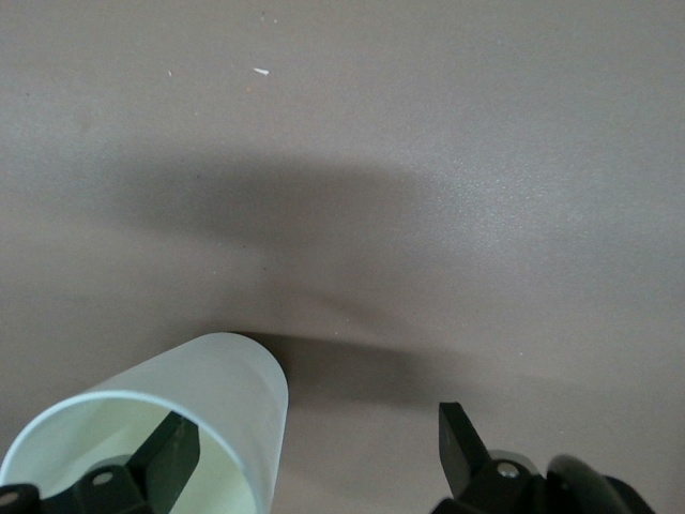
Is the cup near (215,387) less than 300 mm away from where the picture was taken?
yes
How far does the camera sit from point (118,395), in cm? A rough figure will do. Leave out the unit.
11
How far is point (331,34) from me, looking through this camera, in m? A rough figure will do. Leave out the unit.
0.17
